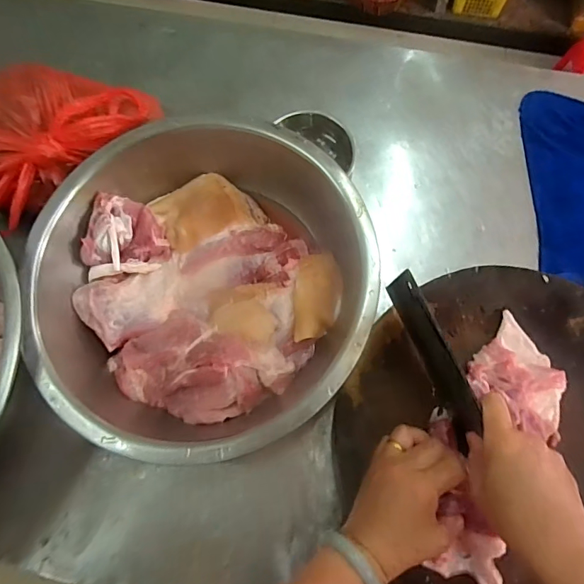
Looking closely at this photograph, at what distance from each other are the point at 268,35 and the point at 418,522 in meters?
0.710

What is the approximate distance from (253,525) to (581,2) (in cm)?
216.7

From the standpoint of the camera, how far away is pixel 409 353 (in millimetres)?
503

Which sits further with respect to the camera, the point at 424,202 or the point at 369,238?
the point at 424,202

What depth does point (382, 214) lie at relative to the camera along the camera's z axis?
60.3 cm

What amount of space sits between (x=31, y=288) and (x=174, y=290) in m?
0.148

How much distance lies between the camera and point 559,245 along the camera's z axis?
22.71 inches

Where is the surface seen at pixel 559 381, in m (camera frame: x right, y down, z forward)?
(0.289, 0.095, 0.475)

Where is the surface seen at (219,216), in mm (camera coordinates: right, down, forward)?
(-89, -94, 542)

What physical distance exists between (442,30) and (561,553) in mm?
1950

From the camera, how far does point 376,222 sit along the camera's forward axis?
1.958ft

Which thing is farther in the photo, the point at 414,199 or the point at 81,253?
the point at 414,199

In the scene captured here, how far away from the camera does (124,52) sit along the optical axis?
2.257 feet

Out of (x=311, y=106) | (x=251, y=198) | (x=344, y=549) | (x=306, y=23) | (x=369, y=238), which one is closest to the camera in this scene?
(x=344, y=549)

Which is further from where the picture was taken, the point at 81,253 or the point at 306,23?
the point at 306,23

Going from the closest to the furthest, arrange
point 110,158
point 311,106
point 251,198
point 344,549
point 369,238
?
point 344,549 < point 369,238 < point 110,158 < point 251,198 < point 311,106

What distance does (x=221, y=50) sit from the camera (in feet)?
2.250

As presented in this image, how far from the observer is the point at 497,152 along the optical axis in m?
0.618

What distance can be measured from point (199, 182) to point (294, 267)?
16.9cm

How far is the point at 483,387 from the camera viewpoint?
0.468m

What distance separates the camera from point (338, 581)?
0.381 meters

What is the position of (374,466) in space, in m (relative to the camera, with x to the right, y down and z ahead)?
(0.081, 0.167, 0.443)

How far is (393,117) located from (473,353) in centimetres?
37.4
